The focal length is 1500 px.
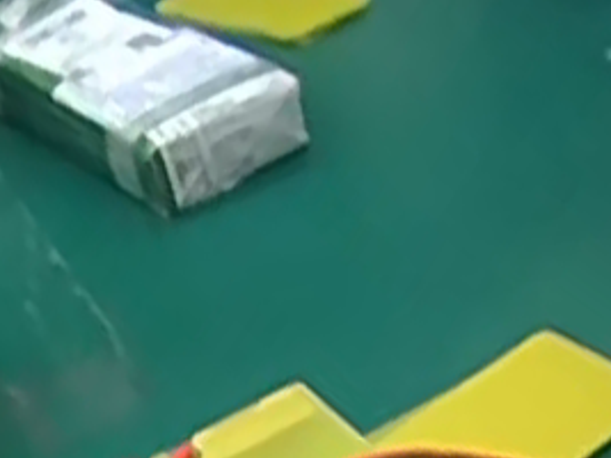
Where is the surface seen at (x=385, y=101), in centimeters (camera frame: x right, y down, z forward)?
(4.9, -7.7, 91.3)

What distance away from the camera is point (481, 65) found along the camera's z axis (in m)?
0.917

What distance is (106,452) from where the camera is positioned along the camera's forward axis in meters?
0.641

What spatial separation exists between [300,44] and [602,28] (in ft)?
0.627

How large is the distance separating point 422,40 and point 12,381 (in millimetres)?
383

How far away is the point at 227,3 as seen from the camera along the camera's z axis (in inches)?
39.87

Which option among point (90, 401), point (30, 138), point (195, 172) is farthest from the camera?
point (30, 138)

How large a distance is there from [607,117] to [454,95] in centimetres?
9.2

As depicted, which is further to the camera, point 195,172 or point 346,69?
point 346,69

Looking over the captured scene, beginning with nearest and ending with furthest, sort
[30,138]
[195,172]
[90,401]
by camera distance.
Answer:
[90,401], [195,172], [30,138]

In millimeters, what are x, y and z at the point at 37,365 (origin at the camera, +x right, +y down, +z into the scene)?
(-122, 62, 692)

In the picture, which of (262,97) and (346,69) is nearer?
(262,97)

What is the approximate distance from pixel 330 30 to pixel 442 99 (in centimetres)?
11.0

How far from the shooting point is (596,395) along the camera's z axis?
2.002 ft

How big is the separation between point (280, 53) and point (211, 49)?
0.112m

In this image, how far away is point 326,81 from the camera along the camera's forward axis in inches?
37.35

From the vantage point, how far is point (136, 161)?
0.790 m

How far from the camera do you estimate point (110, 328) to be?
0.719m

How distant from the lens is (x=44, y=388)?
67.8cm

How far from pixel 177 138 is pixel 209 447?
0.303m

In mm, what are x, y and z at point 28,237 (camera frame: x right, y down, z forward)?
(-147, 4, 806)

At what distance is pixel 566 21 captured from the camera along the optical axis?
934 mm
